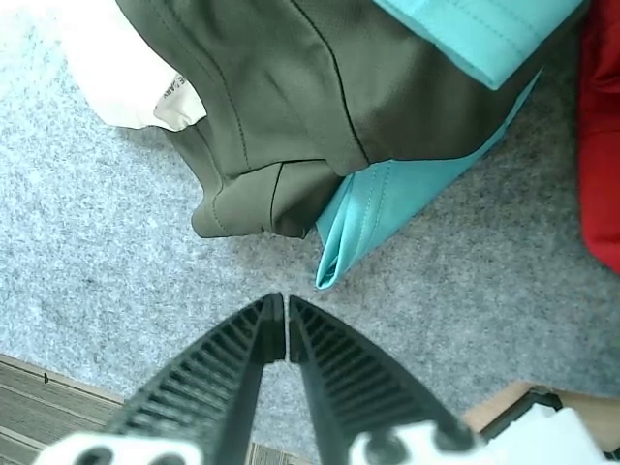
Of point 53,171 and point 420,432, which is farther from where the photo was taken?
point 53,171

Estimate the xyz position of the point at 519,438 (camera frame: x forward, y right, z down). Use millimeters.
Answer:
(205, 102, 97)

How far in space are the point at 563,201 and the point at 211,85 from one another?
158 millimetres

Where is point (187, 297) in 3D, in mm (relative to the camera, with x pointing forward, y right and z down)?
(248, -64, 39)

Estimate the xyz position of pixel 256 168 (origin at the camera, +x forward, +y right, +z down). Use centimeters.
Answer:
(19.7, -2.0, -2.7)

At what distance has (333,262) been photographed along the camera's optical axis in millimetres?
200

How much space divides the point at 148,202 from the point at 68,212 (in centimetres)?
5.3

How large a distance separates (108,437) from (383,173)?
0.14 metres

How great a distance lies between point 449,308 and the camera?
20.8cm

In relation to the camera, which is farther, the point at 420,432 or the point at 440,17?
the point at 440,17

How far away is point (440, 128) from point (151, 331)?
0.20 meters

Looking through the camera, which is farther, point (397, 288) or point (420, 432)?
point (397, 288)

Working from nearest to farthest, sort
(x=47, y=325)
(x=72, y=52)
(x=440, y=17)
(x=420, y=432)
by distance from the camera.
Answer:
1. (x=420, y=432)
2. (x=440, y=17)
3. (x=72, y=52)
4. (x=47, y=325)

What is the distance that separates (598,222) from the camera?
17.7 cm

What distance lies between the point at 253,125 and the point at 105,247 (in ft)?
0.41

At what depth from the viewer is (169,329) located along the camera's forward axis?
0.835 feet

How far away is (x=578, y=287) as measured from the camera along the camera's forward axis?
0.19 meters

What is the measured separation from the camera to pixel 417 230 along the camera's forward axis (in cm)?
20.7

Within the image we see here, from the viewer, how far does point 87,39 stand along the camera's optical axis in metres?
0.19

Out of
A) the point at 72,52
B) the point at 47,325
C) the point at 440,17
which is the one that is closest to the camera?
the point at 440,17

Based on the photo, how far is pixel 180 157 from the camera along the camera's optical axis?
23.5cm

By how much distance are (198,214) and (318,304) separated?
0.249 feet

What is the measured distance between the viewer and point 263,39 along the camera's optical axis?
16.5 centimetres
